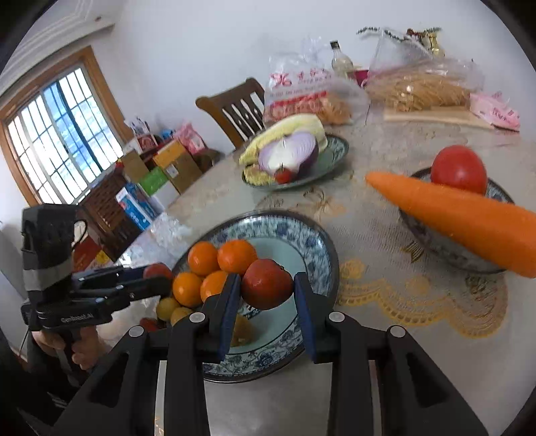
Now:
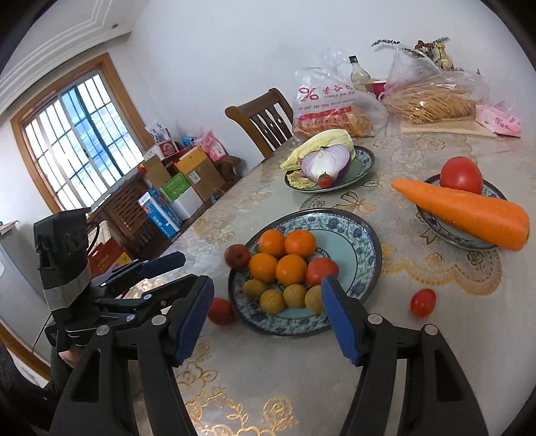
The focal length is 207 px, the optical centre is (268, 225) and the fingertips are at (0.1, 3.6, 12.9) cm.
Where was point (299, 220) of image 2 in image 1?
[243, 224]
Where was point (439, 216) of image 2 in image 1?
[429, 223]
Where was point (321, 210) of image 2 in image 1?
[271, 211]
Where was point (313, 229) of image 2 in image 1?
[258, 236]
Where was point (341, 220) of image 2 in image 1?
[291, 224]
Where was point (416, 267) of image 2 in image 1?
[394, 295]
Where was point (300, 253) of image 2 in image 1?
[234, 270]
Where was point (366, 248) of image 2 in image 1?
[321, 263]
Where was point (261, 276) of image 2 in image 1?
[181, 300]
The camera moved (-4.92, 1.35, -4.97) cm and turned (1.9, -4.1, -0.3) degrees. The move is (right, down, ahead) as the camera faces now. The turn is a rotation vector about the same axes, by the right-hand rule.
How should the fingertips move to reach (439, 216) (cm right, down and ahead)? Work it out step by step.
In image 1: (429, 223)
Lens distortion: too large to triangulate
Depth ≈ 16.2 cm
Right of the camera ≈ 18.0 cm
Down from the camera ≈ -0.9 cm
From the fingertips = (right, down, depth) − fingertips = (18.0, -0.9, 16.2) − (0.1, 3.6, 12.9) = (17.9, -4.5, 3.3) cm
Between the fingers? no
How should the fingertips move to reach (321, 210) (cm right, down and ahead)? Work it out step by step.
In image 1: (271, 211)
Lens distortion: small
With the camera's turn undone = (271, 211) rotated by (-1.9, 4.1, 0.3) degrees = (286, 218)
Disparity in x = 286 − 321 = -35 px
Pixels from centre = 286 − 268 = 18 px
Depth = (focal length × move right − pixels from centre × move ahead) ÷ disparity = (207 × (-4.92) − 18 × (-4.97)) ÷ (-35) = (-1018.44 − (-89.46)) ÷ (-35) = -928.98 ÷ (-35) = 26.5 cm
Right of the camera = (x − centre x) × depth ÷ focal length = (321 − 268) × 26.5 ÷ 207 = 6.8 cm
Down from the camera = (y − centre y) × depth ÷ focal length = (210 − 225) × 26.5 ÷ 207 = -1.9 cm
From the fingertips = (right, down, depth) − fingertips = (6.8, -1.9, 26.5) − (0.1, 3.6, 12.9) = (6.7, -5.5, 13.6) cm
Between the fingers? no
